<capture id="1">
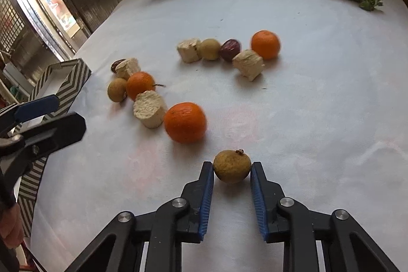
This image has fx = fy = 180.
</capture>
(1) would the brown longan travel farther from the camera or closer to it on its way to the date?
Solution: farther
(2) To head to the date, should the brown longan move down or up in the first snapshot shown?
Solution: up
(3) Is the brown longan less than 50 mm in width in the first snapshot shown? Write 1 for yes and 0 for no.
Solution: 1
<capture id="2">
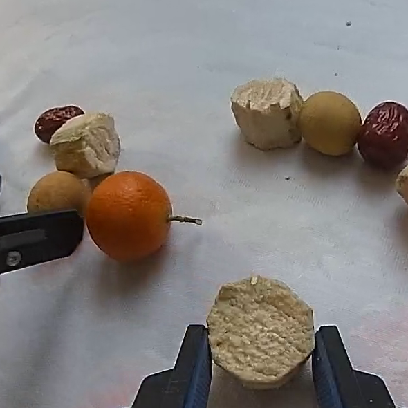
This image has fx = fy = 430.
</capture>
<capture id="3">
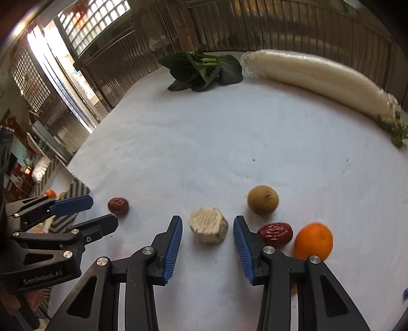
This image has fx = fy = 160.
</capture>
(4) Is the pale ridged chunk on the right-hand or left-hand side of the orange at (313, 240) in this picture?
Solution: left
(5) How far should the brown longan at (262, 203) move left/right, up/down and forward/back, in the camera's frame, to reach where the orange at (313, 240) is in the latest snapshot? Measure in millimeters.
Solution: right by 30 mm, down by 23 mm, back by 31 mm
